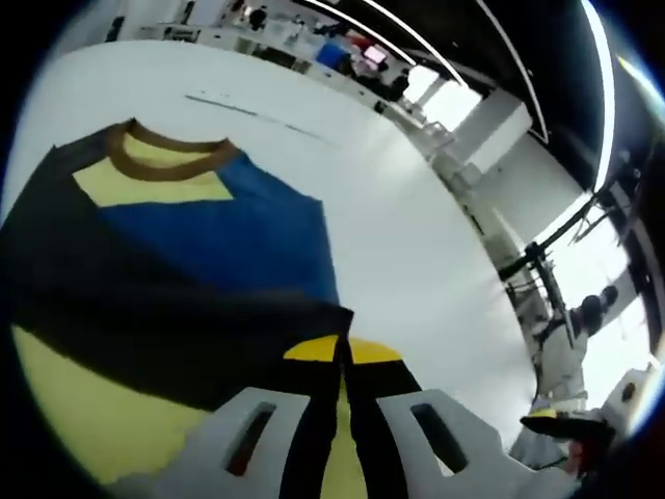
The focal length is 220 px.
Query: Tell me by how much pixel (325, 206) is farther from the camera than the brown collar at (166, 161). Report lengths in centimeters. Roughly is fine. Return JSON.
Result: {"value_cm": 9}
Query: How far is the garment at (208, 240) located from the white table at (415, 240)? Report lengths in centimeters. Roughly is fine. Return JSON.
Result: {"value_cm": 26}
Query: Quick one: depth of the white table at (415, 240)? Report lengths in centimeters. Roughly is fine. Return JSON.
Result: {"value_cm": 30}
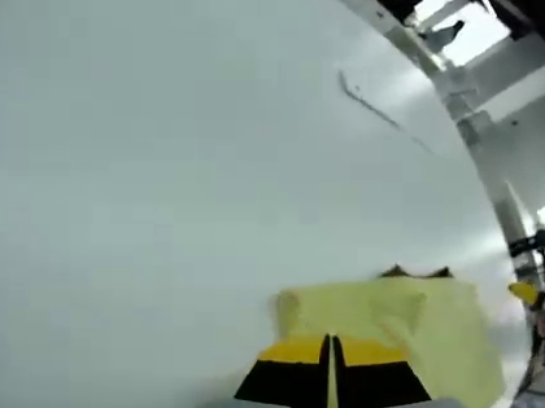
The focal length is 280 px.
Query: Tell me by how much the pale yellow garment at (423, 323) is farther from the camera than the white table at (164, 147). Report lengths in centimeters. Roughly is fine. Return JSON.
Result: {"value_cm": 5}
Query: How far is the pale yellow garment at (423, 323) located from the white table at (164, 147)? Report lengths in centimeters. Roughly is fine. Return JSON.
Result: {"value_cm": 27}
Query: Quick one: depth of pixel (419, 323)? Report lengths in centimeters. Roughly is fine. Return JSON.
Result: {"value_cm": 21}
